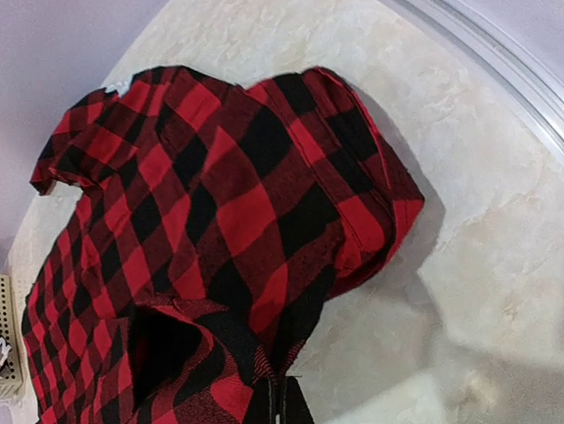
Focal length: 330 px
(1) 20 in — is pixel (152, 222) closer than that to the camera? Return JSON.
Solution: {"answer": true}
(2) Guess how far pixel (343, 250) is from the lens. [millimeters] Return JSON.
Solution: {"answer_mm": 184}
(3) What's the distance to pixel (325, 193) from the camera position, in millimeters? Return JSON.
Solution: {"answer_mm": 195}
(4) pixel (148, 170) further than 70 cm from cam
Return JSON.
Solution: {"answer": false}
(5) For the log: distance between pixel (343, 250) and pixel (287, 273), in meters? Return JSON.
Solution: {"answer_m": 0.034}
